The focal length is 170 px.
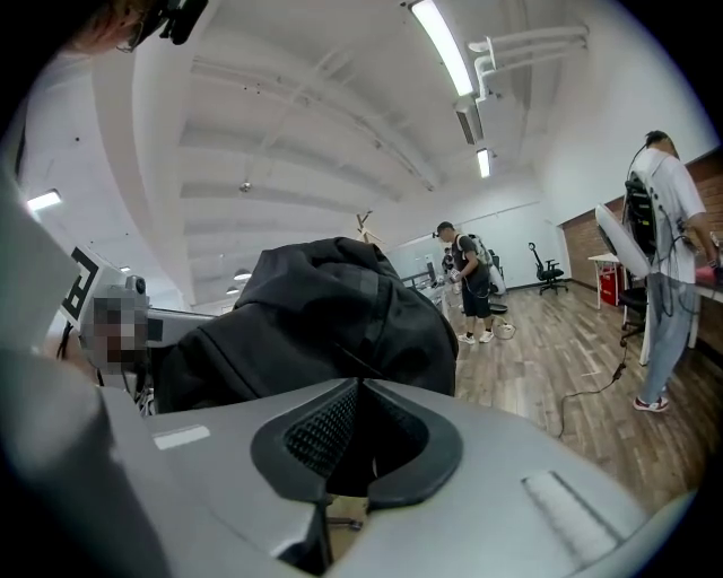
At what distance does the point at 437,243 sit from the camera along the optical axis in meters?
5.15

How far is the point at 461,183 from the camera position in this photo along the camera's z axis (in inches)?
157.33

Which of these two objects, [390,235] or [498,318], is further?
[390,235]

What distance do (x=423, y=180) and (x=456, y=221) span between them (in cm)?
157.0

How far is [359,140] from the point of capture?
2.46 m

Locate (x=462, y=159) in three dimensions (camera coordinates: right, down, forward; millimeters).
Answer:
(2371, -3111, 3104)

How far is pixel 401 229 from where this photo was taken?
5.55m

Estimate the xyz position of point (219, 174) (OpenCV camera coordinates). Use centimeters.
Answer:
(-251.3, -206.3, 213.4)

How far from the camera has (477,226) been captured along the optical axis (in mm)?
4130

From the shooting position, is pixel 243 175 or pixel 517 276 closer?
pixel 243 175

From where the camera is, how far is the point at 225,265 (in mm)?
5162

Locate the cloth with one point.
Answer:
(329, 316)

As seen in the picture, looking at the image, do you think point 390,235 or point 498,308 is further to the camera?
point 390,235

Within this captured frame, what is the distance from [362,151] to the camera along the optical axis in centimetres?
279.4

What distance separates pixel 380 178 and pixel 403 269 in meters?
3.25

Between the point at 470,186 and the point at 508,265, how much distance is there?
244.5 cm

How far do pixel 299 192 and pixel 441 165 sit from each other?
11.473 ft

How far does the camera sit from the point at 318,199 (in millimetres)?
4191
